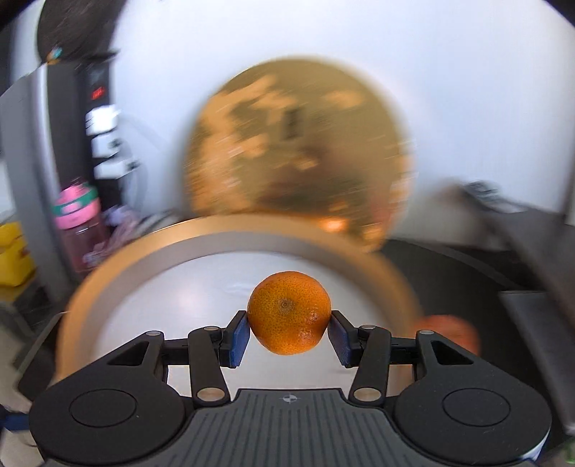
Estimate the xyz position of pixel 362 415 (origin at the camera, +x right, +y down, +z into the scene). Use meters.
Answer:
(0.015, 0.034, 0.046)

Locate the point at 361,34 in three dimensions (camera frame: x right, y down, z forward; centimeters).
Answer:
(9.8, -30.4, 27.0)

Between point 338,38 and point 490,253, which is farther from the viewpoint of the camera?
point 490,253

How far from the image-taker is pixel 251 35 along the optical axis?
28.2 centimetres

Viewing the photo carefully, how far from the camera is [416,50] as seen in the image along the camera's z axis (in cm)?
27.1

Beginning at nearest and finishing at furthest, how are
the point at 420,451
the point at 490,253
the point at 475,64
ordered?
1. the point at 420,451
2. the point at 475,64
3. the point at 490,253

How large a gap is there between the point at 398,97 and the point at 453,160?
138 millimetres

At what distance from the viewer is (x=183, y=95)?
334 millimetres

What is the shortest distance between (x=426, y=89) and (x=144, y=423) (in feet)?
1.47

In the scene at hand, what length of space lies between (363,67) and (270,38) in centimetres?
13.8

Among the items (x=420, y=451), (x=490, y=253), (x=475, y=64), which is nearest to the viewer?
(x=420, y=451)

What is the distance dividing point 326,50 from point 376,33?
0.260 ft

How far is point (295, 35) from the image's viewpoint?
0.28 meters

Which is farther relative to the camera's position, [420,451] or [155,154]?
[155,154]

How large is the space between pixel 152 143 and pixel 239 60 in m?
0.20

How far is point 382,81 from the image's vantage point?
309 mm

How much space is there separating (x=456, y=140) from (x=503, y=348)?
1.037ft

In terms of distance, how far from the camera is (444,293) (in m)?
0.34

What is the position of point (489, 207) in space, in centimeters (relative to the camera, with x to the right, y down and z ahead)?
(29.4, -6.5, 31.1)

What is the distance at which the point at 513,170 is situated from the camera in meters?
0.34

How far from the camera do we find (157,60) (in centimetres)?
29.8

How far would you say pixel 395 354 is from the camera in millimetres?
84

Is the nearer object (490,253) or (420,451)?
(420,451)
